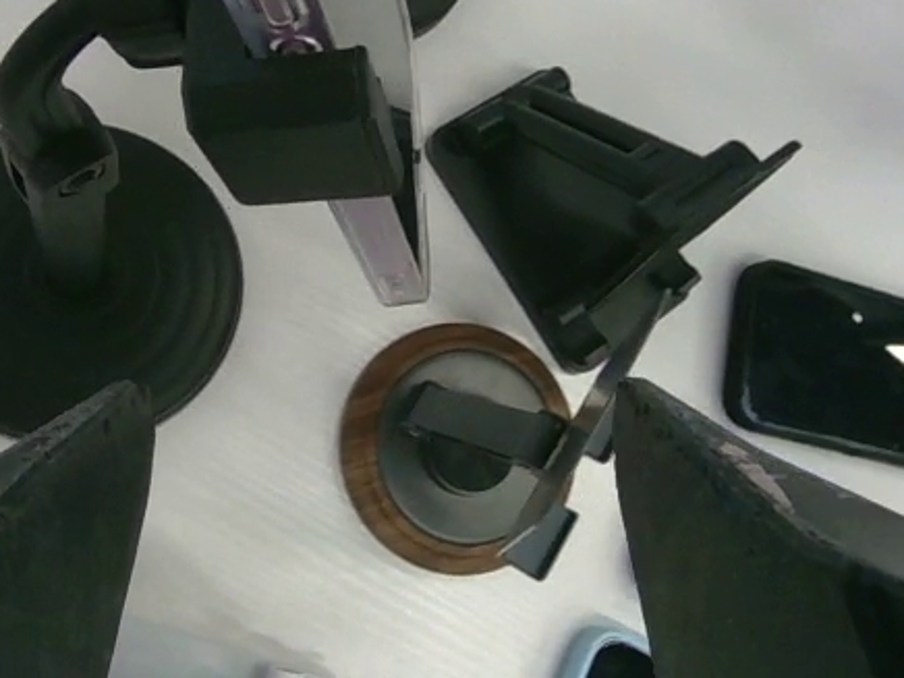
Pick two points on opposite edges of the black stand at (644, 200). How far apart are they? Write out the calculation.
Actual span ~ 10.2 cm
Endpoints: (561, 71), (696, 282)
Span in pixels = sqrt((696 - 561)**2 + (282 - 71)**2) = 250 px
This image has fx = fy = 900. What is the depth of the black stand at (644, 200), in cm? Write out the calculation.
Distance from the camera = focal length * actual span / span in pixels = 900 * 10.2 / 250 = 36.7 cm
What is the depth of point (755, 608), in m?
0.09
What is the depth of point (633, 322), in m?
0.36
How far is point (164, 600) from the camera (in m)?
0.30
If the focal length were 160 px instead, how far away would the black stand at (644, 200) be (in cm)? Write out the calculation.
Distance from the camera = focal length * actual span / span in pixels = 160 * 10.2 / 250 = 6.5 cm
